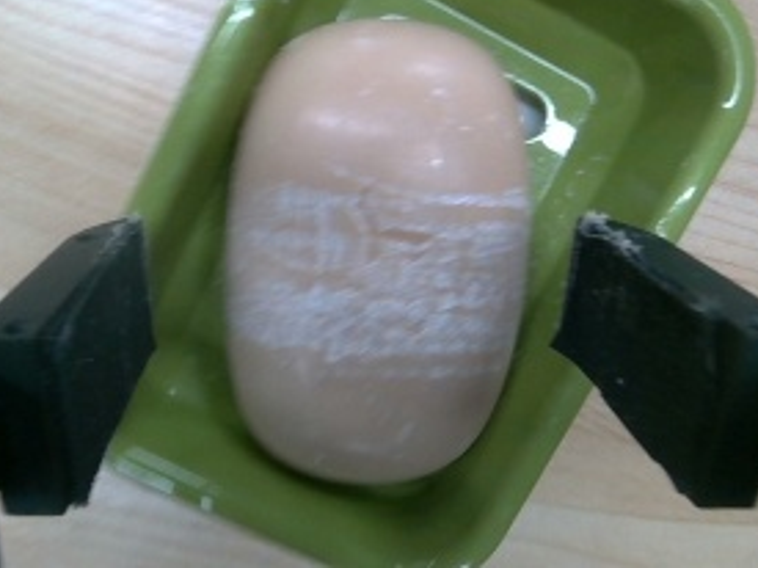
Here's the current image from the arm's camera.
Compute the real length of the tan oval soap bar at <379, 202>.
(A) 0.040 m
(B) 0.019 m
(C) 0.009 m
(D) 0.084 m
D

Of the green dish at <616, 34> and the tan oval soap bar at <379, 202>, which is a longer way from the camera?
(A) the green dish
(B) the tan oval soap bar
A

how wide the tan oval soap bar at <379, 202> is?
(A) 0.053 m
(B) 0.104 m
A

